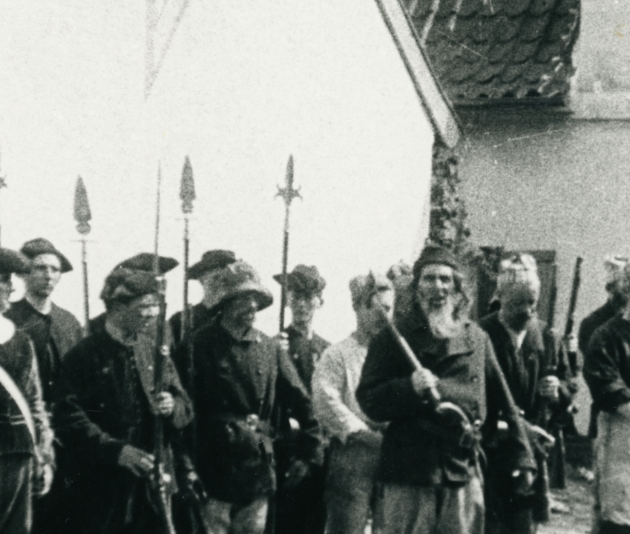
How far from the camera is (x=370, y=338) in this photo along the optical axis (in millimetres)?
7615

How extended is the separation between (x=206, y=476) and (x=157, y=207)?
135 cm

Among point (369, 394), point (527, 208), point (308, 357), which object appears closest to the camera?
point (369, 394)

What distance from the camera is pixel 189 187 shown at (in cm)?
742

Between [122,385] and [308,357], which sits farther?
[308,357]

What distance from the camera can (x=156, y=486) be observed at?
6.90 metres

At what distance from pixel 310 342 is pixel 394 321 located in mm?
1111

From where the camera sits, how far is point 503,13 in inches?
421

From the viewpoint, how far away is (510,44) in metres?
11.0

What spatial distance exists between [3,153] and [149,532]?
2.00 meters

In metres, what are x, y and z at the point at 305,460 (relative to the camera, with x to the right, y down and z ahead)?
(-0.05, 1.02, 7.80)

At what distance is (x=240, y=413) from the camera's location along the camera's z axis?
729 cm

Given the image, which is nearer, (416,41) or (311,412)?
(311,412)

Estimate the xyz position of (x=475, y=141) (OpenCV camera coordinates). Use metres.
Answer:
(1.20, -0.94, 11.05)

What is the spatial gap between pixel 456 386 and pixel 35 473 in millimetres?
1993

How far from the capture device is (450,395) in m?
6.77

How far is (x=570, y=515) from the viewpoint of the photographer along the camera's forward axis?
9.35m

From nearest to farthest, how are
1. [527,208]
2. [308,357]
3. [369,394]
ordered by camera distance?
1. [369,394]
2. [308,357]
3. [527,208]

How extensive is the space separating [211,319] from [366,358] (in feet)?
3.14

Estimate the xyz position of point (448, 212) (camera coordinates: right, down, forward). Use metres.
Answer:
(0.94, -0.38, 10.42)

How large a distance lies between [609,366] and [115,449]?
2664mm

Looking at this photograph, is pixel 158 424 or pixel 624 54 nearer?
pixel 158 424

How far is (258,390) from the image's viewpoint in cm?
736
